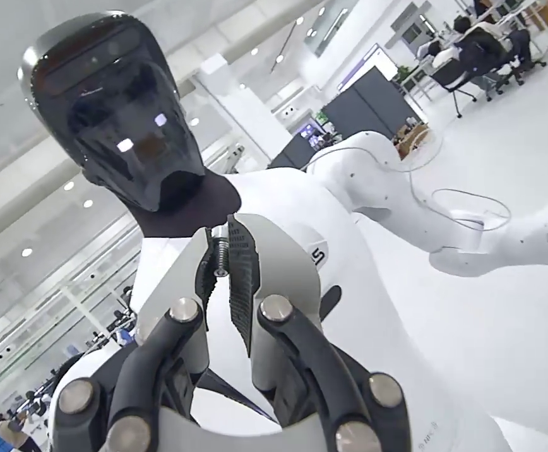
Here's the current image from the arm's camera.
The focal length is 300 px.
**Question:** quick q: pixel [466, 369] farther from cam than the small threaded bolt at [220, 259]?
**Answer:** Yes

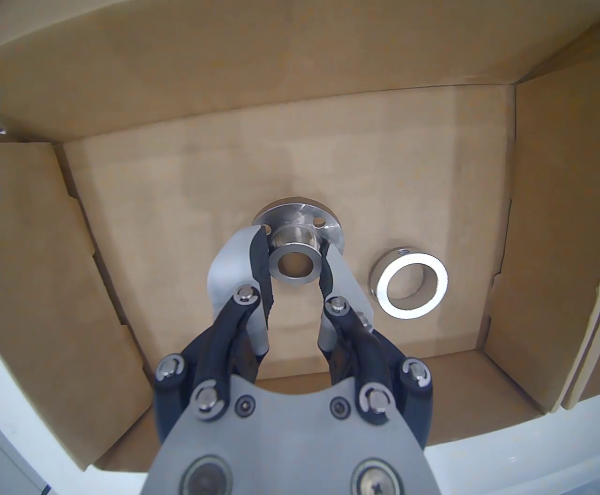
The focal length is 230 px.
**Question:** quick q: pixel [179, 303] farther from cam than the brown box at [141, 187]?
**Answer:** Yes

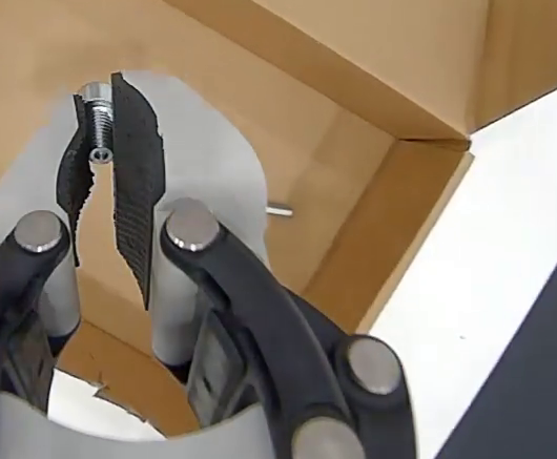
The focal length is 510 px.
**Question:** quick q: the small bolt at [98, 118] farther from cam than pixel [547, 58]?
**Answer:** No

